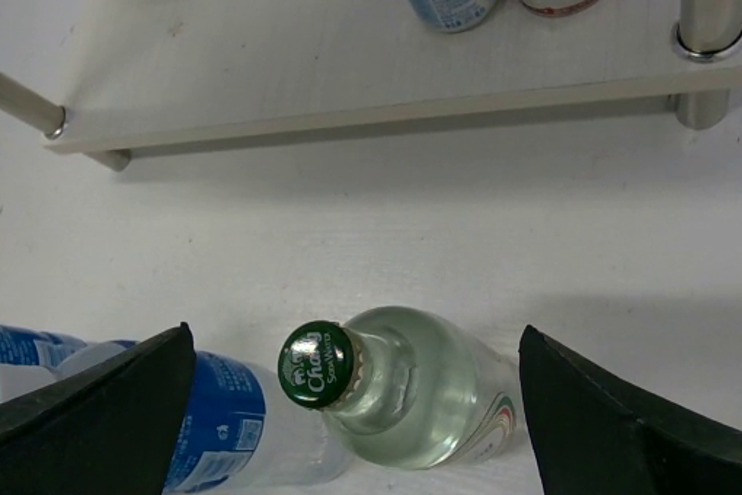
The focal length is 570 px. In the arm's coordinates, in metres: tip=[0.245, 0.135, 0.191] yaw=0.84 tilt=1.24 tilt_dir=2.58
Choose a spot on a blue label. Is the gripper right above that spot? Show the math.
Blue label: at (224, 420)
Where the gripper would land: (446, 376)
Offset right in the picture ≈ -0.096 m
Offset up in the picture ≈ -0.013 m
Picture right, in the arm's axes = (cos(yaw), sin(yaw)) = (cos(0.84), sin(0.84)) = (0.667, 0.745)
Picture up, in the arm's axes = (-sin(yaw), cos(yaw)) = (-0.745, 0.667)
Move = offset right * picture right + offset up * picture up = -0.096 * (0.667, 0.745) + (-0.013) * (-0.745, 0.667) = (-0.054, -0.080) m
Target = tip + move = (0.245, 0.135) + (-0.054, -0.080) = (0.191, 0.055) m
Distance to move = sqrt((-0.054)^2 + (-0.080)^2) = 0.097 m
Lined up (within 0.02 m)? 0.097 >= 0.02, so no
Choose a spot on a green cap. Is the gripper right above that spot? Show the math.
Green cap: at (314, 361)
Where the gripper would land: (446, 376)
Offset right in the picture ≈ -0.023 m
Offset up in the picture ≈ -0.001 m
Picture right, in the arm's axes = (cos(yaw), sin(yaw)) = (cos(0.84), sin(0.84)) = (0.667, 0.745)
Picture up, in the arm's axes = (-sin(yaw), cos(yaw)) = (-0.745, 0.667)
Move = offset right * picture right + offset up * picture up = -0.023 * (0.667, 0.745) + (-0.001) * (-0.745, 0.667) = (-0.015, -0.018) m
Target = tip + move = (0.245, 0.135) + (-0.015, -0.018) = (0.230, 0.117) m
Distance to move = sqrt((-0.015)^2 + (-0.018)^2) = 0.023 m
Lined up (within 0.02 m)? 0.023 >= 0.02, so no
